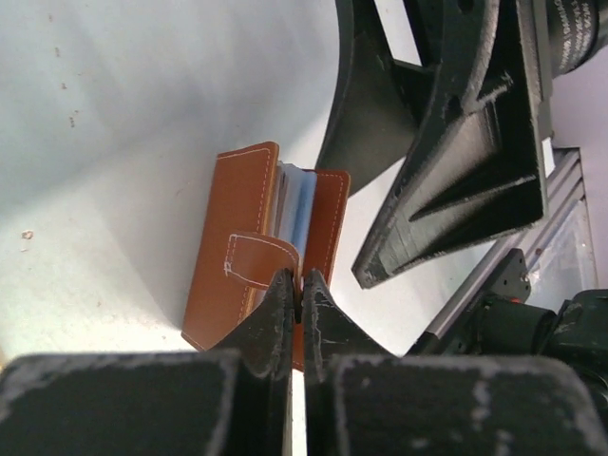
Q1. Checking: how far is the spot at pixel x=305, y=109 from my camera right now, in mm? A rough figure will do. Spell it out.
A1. two hundred seventy-six millimetres

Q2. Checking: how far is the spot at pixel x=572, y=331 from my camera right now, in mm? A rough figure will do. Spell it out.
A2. three hundred thirty-eight millimetres

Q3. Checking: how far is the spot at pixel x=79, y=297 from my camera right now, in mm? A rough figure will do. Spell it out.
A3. two hundred one millimetres

